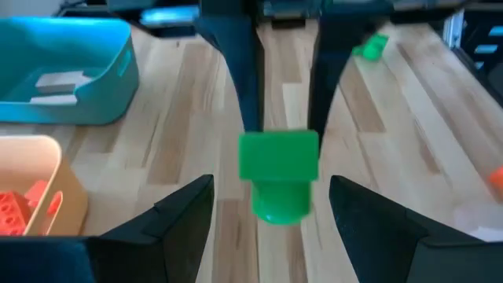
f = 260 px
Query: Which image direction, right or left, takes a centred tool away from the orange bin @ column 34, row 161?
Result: right
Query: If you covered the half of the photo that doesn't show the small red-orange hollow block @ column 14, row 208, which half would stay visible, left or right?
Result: left
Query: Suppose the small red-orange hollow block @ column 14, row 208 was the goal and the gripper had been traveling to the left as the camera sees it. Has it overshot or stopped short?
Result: stopped short
